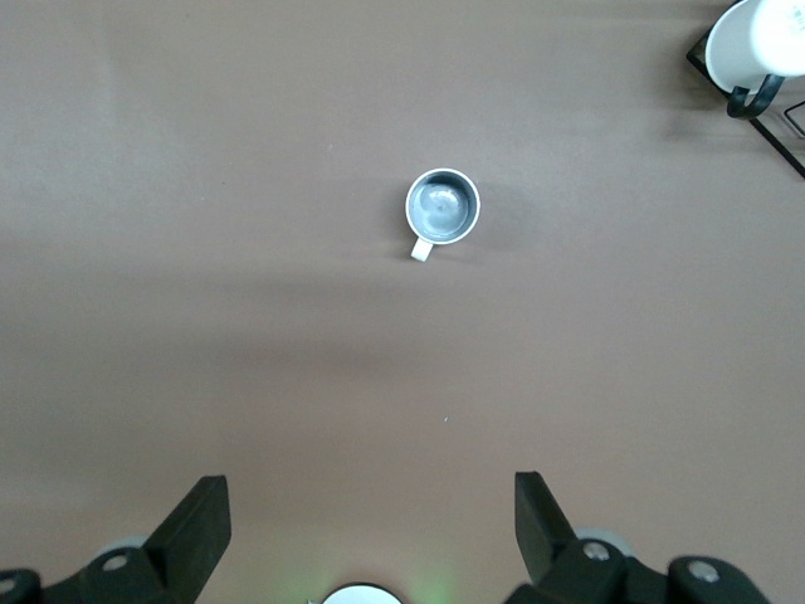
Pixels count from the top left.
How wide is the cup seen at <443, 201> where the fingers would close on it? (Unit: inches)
About 3.5 inches across.
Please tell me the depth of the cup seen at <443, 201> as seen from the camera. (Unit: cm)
Roughly 61.8 centimeters from the viewpoint.
